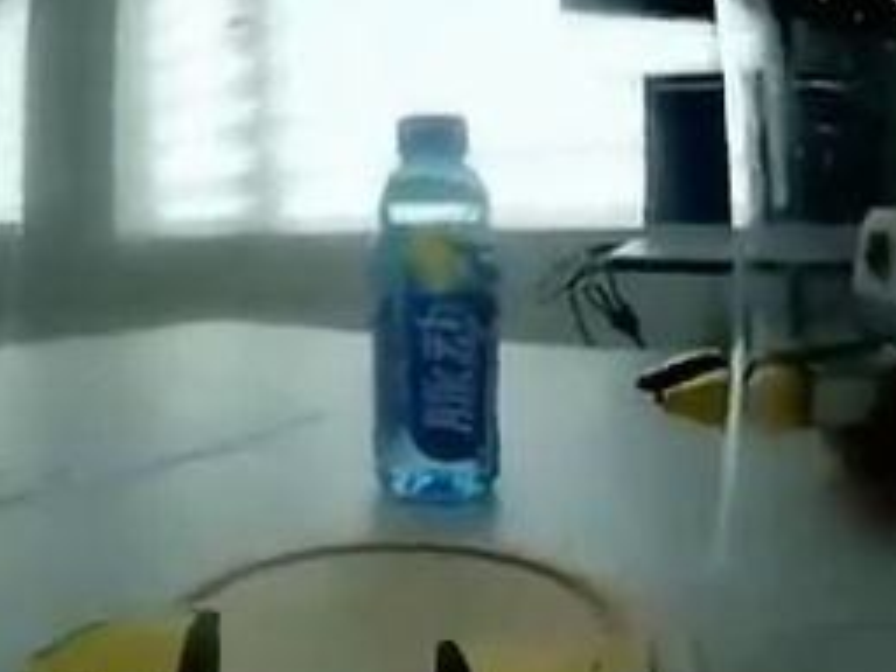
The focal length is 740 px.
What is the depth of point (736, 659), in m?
0.213
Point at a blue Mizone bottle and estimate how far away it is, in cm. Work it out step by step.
Position in the image: (439, 446)
Endpoints: (376, 309), (498, 309)
Apparent size = 498 - 376 = 122 px
True size ~ 6.7 cm
Distance = focal length * true size / apparent size = 740 * 6.7 / 122 = 40.6 cm
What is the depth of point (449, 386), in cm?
39.7
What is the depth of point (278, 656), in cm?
22.2
